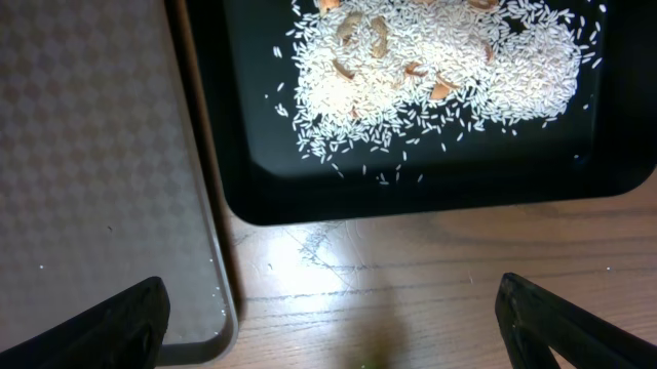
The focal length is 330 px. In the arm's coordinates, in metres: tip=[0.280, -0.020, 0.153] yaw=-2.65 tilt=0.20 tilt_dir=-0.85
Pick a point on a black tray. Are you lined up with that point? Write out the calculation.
Black tray: pixel (580, 159)
Spot straight below the gripper: (336, 178)
Error right in the image ≈ 0.178 m
Error up in the image ≈ 0.019 m
Image right, in the arm's axes = (cos(yaw), sin(yaw)) = (cos(-2.65), sin(-2.65)) = (-0.882, -0.472)
Image up, in the arm's axes = (-sin(yaw), cos(yaw)) = (0.472, -0.882)
Move = error right × image right + error up × image up = 0.178 × (-0.882, -0.472) + 0.019 × (0.472, -0.882) = (-0.148, -0.101) m
Target = tip + move = (0.280, -0.020) + (-0.148, -0.101) = (0.132, -0.121) m
Distance to move = √((-0.148)² + (-0.101)²) = 0.179 m
Lined up (within 0.02 m)? 0.179 ≥ 0.02, so no
